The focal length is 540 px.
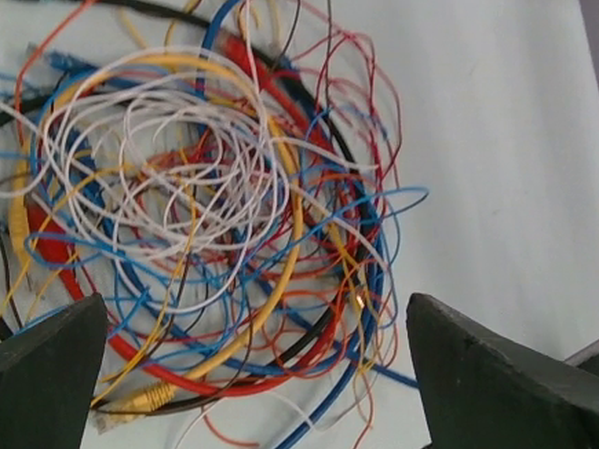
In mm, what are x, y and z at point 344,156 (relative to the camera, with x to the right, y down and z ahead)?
(32, -48, 389)

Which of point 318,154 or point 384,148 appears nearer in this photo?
point 318,154

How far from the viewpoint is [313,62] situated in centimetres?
40.9

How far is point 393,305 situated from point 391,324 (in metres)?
0.015

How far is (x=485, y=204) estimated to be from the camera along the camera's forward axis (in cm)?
51.5

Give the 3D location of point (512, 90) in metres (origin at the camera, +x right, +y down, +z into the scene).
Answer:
(0.218, -0.137, 0.571)

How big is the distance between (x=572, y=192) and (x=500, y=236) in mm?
152

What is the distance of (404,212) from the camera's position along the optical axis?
1.464 feet

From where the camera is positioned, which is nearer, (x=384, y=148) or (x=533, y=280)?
(x=384, y=148)

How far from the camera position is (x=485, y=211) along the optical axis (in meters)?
0.513

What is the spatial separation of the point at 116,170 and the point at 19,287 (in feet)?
0.257

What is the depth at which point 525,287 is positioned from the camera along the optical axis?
1.755ft

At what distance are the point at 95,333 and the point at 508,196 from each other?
48.2cm

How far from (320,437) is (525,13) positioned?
0.502 meters

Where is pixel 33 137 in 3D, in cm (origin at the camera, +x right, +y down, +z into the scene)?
(-13.6, -4.5, 26.6)

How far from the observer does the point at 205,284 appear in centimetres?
31.9

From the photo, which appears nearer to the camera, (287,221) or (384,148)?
(287,221)

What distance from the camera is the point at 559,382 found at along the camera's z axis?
0.286 feet

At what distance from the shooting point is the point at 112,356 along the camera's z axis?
282 mm

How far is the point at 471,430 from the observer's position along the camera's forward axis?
0.345 feet

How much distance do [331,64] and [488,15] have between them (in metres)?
0.233

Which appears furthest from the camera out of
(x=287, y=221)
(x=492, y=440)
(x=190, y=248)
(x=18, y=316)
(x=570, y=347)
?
(x=570, y=347)

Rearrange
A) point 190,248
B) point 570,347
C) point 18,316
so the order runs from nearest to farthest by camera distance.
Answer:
point 18,316 → point 190,248 → point 570,347
